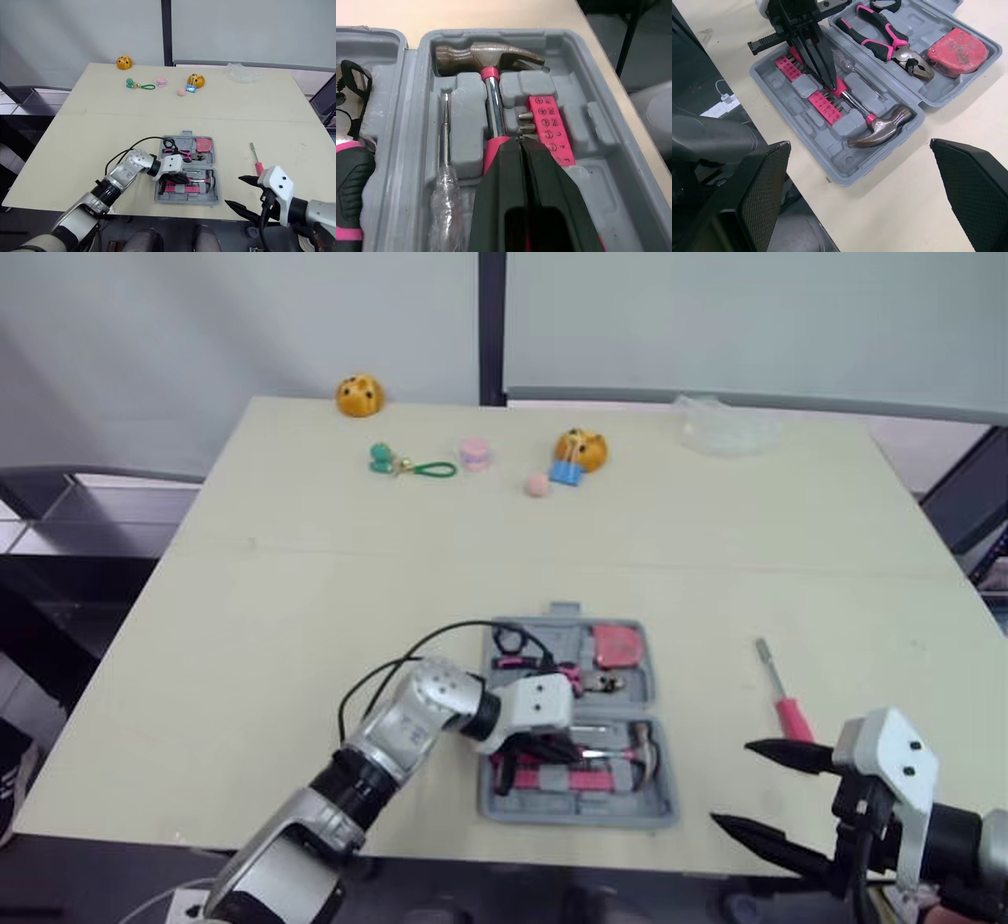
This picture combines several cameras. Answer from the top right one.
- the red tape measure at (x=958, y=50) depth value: 24.1 cm
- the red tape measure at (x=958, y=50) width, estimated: 5.9 cm
